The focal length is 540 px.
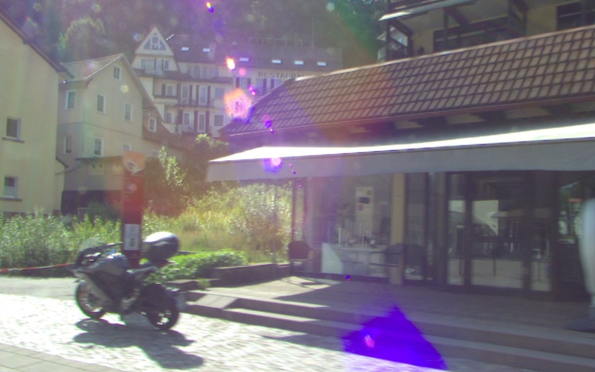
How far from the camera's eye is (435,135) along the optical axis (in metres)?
9.27

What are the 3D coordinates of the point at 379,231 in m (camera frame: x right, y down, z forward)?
(1.96, 1.05, 12.76)

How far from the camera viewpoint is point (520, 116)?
31.7ft

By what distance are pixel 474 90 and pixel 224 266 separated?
18.7 ft

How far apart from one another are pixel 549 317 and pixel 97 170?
41.6 meters

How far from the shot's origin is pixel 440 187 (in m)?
12.0

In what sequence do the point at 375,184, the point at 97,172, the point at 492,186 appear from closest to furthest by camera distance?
the point at 375,184 < the point at 492,186 < the point at 97,172

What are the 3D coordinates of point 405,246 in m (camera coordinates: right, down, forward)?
(2.13, 1.15, 10.49)

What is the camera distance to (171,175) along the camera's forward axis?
41484 millimetres

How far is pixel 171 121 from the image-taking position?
6644cm

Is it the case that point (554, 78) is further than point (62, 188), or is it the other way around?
point (62, 188)

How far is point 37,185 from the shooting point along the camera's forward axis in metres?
37.4

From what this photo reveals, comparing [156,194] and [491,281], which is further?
[156,194]

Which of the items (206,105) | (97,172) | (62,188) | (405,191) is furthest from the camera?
(206,105)

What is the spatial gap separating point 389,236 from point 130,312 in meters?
6.09

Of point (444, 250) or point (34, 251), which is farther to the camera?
point (34, 251)

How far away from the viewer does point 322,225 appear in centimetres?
1353

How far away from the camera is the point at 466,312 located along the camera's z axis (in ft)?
24.8

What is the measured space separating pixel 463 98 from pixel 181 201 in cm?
3227

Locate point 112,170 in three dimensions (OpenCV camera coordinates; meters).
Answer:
(-14.60, -1.12, 43.24)

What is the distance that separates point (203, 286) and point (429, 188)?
4677mm

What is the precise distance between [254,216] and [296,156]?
37.8 ft

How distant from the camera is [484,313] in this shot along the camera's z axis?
748cm
